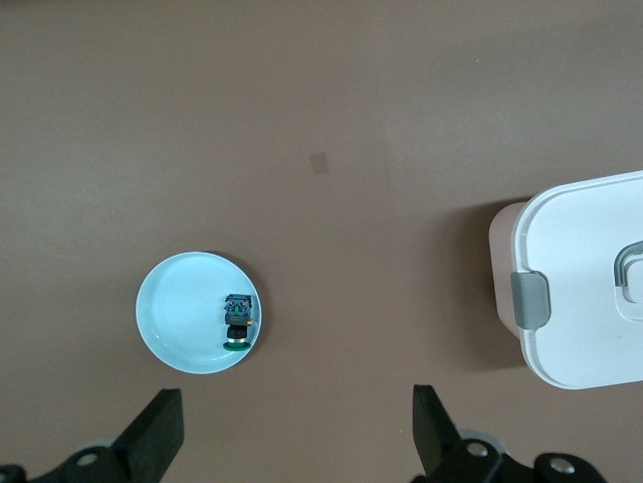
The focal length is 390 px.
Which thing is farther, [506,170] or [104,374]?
[104,374]

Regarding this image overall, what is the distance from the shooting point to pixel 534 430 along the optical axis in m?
0.608

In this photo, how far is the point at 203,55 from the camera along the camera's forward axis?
21.34 inches

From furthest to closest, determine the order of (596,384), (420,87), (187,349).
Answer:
1. (187,349)
2. (420,87)
3. (596,384)

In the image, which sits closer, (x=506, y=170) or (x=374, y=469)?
(x=506, y=170)

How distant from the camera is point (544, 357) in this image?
16.97 inches

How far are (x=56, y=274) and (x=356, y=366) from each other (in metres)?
0.472

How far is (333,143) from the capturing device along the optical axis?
0.556 meters

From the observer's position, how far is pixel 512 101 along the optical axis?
549 mm

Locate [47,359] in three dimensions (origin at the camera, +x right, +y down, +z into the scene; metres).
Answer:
(-0.427, 0.175, 0.594)

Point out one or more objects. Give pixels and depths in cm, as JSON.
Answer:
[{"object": "container", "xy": [584, 291], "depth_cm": 42.1}, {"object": "plate", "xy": [176, 312], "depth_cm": 58.4}]

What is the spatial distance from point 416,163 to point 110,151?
44.2cm

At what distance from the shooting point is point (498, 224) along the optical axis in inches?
20.25

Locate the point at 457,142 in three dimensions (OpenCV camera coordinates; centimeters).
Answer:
(19.0, -14.8, 55.6)

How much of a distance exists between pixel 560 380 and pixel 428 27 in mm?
482

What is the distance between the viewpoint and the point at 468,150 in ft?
1.829

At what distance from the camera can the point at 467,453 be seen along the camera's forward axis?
10.2 centimetres

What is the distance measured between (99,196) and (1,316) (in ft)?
0.794
